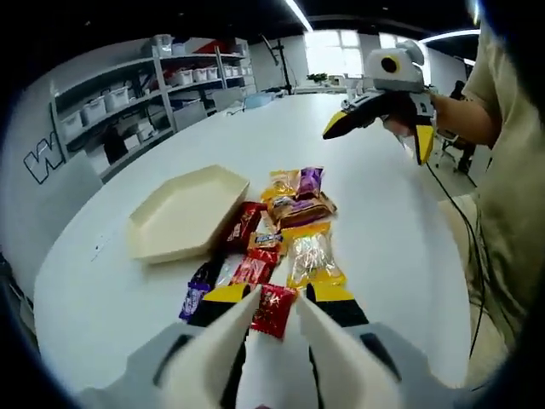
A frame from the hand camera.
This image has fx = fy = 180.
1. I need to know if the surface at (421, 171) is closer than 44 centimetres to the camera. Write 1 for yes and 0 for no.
1
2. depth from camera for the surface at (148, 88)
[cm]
Depth: 177.8 centimetres.
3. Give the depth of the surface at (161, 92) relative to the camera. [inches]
Its depth is about 61.8 inches.
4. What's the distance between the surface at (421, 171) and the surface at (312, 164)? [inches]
Straight line: 8.5 inches.
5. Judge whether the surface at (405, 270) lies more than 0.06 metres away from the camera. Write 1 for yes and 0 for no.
1
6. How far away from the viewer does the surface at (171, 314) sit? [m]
The depth is 0.134 metres.
